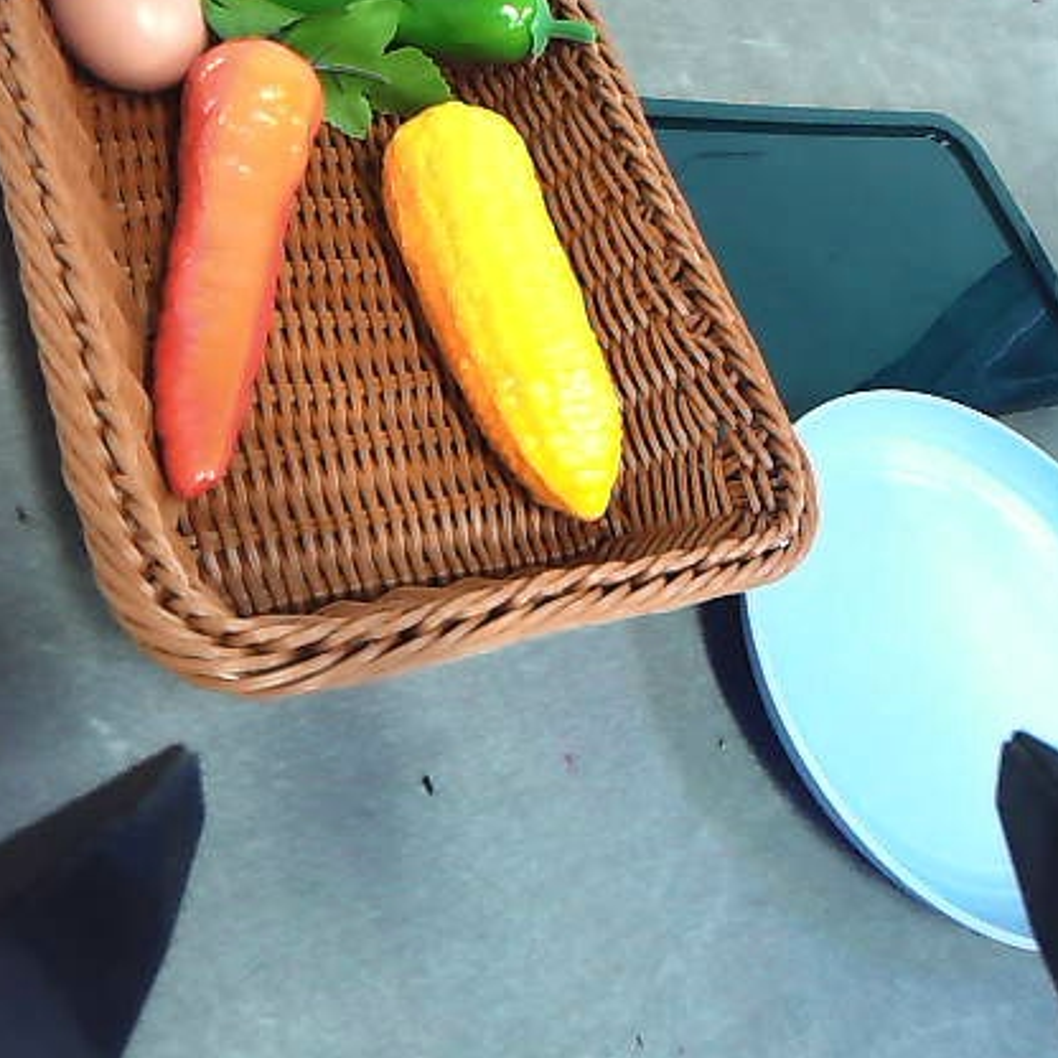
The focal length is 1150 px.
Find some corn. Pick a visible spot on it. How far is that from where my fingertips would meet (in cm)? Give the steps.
Where the fingertips would meet: at (613, 769), depth ≈ 12.3 cm
Corn: at (504, 301), depth ≈ 33.3 cm
Ahead = object depth − fingertip depth = 33.3 − 12.3 = 21.0 cm
Right of the fingertips ≈ -3.0 cm
Down from the fingertips ≈ -8.5 cm
Straight-line distance = √(ahead² + right² + down²) = √(21.0² + (-3.0)² + (-8.5)²) = 22.9 cm
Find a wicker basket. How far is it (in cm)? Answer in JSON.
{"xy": [156, 609], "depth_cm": 23.4}
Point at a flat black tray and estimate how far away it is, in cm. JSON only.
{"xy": [853, 237], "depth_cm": 51.1}
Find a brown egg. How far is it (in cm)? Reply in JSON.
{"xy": [128, 1], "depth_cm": 32.7}
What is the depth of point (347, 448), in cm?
33.2
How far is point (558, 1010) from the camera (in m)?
0.297
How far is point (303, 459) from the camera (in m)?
0.325
